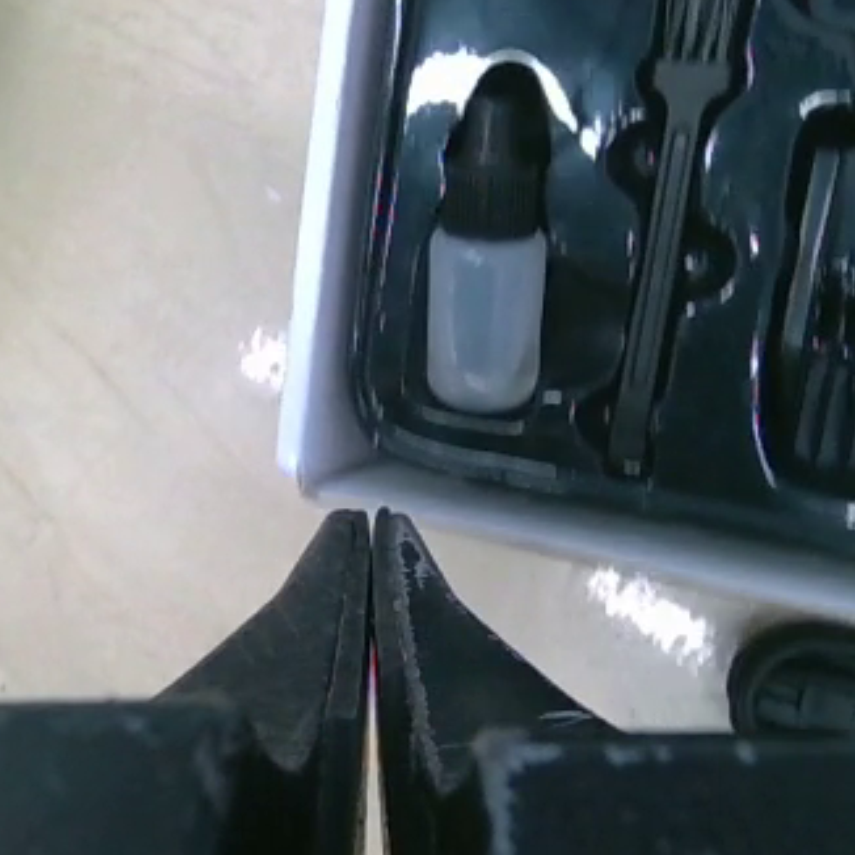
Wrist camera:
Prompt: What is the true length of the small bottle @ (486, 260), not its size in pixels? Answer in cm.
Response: It's 6.0 centimetres long.

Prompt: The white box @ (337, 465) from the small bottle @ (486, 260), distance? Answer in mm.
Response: roughly 46 millimetres

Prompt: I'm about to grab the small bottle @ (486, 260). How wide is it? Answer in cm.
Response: Looks like 2.0 centimetres.

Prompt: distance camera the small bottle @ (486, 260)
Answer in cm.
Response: 18.2 centimetres.

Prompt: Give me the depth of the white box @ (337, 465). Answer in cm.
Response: It's about 19.2 centimetres away.

